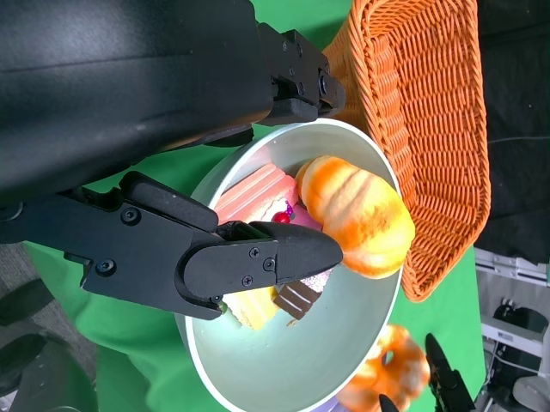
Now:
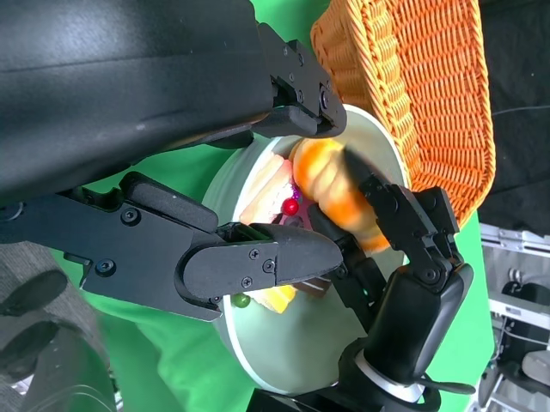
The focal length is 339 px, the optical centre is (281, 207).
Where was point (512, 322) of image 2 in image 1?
[504, 346]
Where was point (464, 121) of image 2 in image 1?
[461, 158]
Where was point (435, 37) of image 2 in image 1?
[435, 75]
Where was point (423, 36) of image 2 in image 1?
[424, 73]
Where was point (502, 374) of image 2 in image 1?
[492, 398]
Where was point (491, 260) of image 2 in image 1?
[484, 284]
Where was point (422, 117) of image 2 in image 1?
[419, 151]
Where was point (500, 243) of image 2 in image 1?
[494, 268]
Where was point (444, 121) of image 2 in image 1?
[441, 157]
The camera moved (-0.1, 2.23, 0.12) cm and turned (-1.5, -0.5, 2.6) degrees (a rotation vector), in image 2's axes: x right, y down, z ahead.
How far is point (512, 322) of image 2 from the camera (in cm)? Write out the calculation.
Same point in image 1: (504, 346)
Lens distortion: small
Corrected for the turn = (504, 346) rotated by (1.5, 0.5, -2.6) degrees = (512, 326)
Disparity in y = 326 − 322 = 4 px, too small to triangulate
Depth by eye ≈ 132.3 cm
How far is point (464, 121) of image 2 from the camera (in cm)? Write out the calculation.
Same point in image 1: (461, 158)
Lens distortion: small
Corrected for the turn = (461, 158) rotated by (1.5, 0.5, -2.6) degrees = (463, 140)
Disparity in y = 140 − 121 = 19 px
Pixels from centre = 140 − 207 = -67 px
Depth = (focal length × move down − pixels from centre × move ahead) / disparity = (339 × 2.23 − (-67) × 0.12) / 19 = (755.97 − (-8.04)) / 19 = 764.01 / 19 = 40.2 cm
